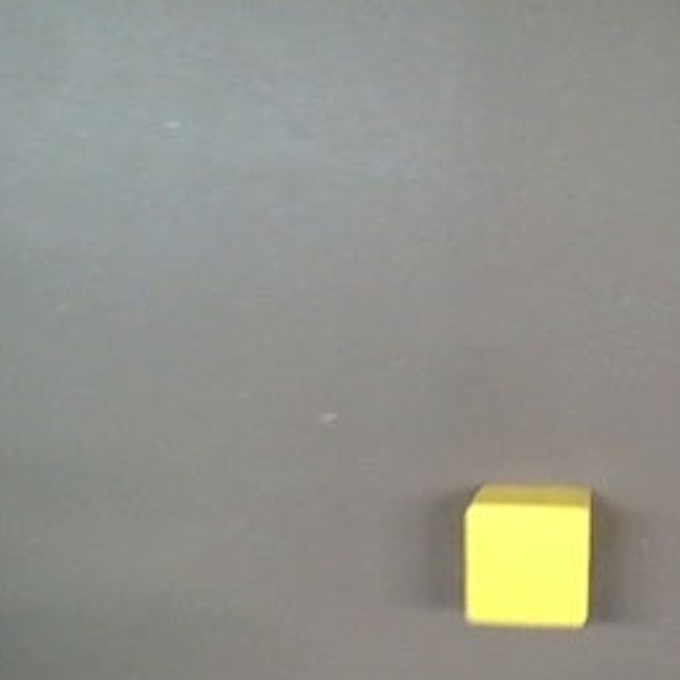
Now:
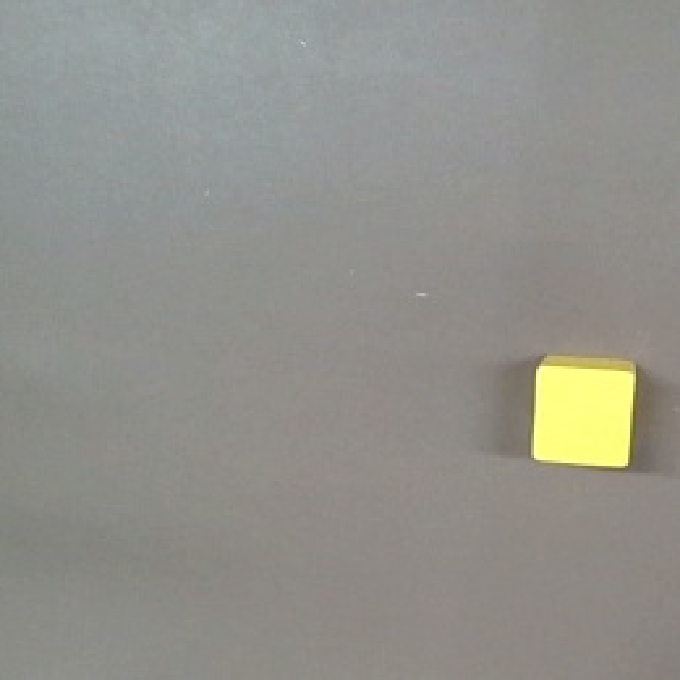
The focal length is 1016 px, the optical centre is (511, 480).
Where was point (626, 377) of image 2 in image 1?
[579, 515]
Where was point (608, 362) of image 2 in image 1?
[556, 493]
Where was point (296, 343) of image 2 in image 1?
[180, 482]
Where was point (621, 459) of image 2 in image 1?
[578, 615]
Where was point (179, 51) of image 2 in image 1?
[23, 139]
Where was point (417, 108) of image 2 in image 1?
[311, 196]
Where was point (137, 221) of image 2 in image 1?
out of view
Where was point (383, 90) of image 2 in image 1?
[269, 176]
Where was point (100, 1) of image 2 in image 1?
out of view
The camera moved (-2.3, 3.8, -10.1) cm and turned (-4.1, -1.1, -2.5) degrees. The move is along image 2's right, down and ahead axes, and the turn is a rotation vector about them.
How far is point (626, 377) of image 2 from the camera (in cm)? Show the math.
In image 1: (579, 515)
Lens distortion: small
Corrected for the turn = (579, 515) rotated by (4.1, 1.1, 2.5) degrees = (599, 446)
Disparity in y = 446 - 377 = 69 px
Pixels from centre = 446 - 480 = -34 px
Depth = (focal length × move down - pixels from centre × move ahead) / disparity = (1016 × 3.8 - (-34) × (-10.1)) / 69 = (3860.8 - 343.4) / 69 = 3517.4 / 69 = 51.0 cm
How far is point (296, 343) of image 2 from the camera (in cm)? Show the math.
In image 1: (180, 482)
Lens distortion: small
Corrected for the turn = (180, 482) rotated by (4.1, 1.1, 2.5) degrees = (202, 395)
Disparity in x = 202 - 296 = -94 px
Pixels from centre = 202 - 511 = -309 px
Depth = (focal length × move right - pixels from centre × move ahead) / disparity = (1016 × (-2.3) - (-309) × (-10.1)) / (-94) = (-2336.8 - 3120.9) / (-94) = -5457.7 / (-94) = 58.1 cm
